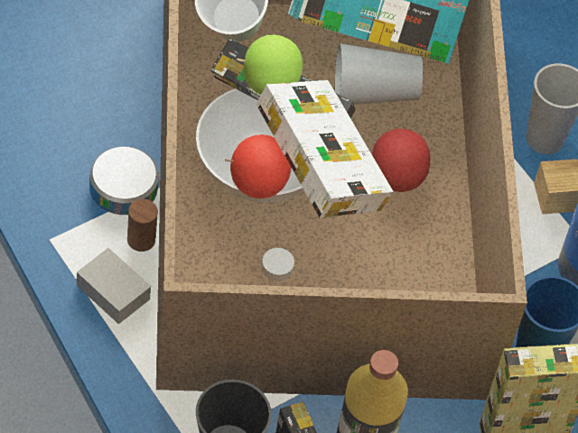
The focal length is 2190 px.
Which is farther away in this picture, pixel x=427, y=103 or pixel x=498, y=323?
Pixel x=427, y=103.
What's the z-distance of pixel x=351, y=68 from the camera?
2.76 m.
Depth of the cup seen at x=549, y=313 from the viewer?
2.62 m.
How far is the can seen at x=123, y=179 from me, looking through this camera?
2.68 m.
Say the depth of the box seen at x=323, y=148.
2.57 m.
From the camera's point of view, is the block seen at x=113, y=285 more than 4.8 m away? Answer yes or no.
No.
